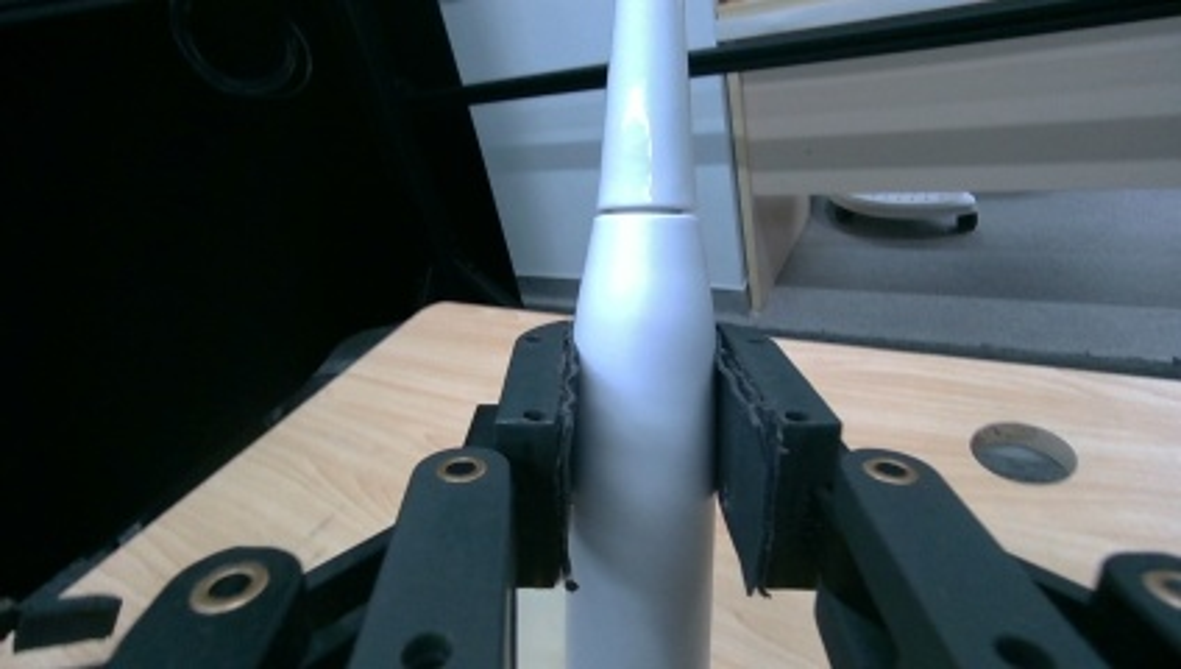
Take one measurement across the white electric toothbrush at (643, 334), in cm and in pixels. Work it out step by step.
Physical size ≈ 2.2 cm
Endpoints: (574, 333), (713, 336)
Apparent size = √((713 − 574)² + (336 − 333)²) = 139 px
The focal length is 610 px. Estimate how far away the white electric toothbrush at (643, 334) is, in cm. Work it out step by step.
Depth = focal length × physical size ÷ apparent size = 610 × 2.2 ÷ 139 = 9.7 cm
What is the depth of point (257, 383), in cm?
136.8
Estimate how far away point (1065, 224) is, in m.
1.62
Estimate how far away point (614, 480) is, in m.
0.09
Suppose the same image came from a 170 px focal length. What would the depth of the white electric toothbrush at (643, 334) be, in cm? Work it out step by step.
Depth = focal length × physical size ÷ apparent size = 170 × 2.2 ÷ 139 = 2.7 cm
